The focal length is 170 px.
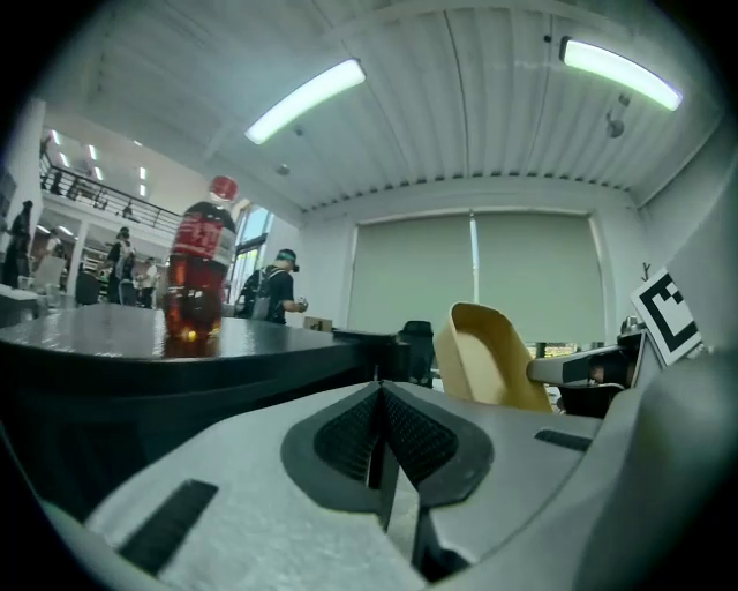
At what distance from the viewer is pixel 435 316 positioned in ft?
6.714

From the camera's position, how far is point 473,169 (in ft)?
5.479

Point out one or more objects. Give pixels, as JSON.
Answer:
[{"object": "red-capped cola bottle", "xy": [200, 277]}, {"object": "container", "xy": [490, 356]}]

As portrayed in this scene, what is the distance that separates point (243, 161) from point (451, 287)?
10.424ft

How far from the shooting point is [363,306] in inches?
98.48

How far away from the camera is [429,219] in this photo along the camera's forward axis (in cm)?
227.0

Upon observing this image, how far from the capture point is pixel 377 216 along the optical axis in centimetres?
252.1

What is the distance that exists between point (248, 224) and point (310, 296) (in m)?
4.547

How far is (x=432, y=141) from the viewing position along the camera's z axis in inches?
55.84

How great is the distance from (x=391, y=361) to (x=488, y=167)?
8.115 feet

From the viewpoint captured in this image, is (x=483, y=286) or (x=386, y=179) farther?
(x=386, y=179)

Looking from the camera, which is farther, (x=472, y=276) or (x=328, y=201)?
(x=328, y=201)

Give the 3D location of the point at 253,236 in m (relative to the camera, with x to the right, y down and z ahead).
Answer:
(-3.669, -1.744, 4.543)

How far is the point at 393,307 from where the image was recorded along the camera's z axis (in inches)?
90.54

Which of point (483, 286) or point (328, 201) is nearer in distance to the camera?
point (483, 286)

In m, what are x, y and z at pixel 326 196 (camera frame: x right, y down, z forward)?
(-0.758, -1.565, 2.561)

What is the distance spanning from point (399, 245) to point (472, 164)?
4.587 feet

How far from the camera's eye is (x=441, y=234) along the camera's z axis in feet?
7.122
